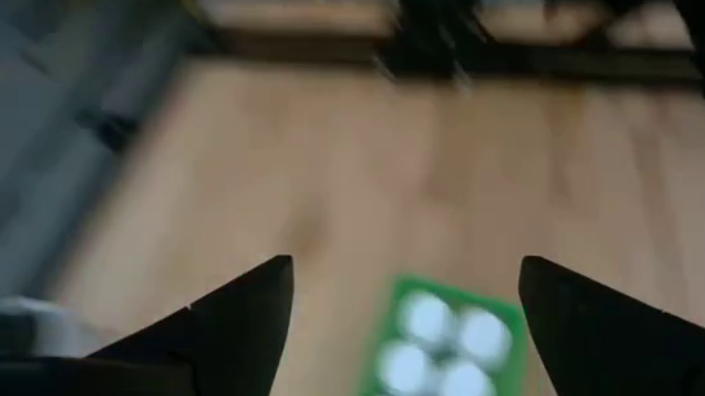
Distance of the surface at <148, 336> from camera < 4 inches? Reply YES or NO. YES.
Would you say the surface at <695, 107> sits under 10 inches away from the camera? Reply YES or NO. NO.
Camera distance of the surface at <519, 40>? Report lengths in inches. Number only. 21.1
What's the length of the vector from the surface at <148, 336> to the surface at <122, 253>? Report lengths in inches. Number only. 17.1
The surface at <377, 122> — depth? Report lengths in inches. Number only. 19.9
I'd like the distance from the camera to the surface at <239, 29>. Report lengths in inches. Number only. 24.0
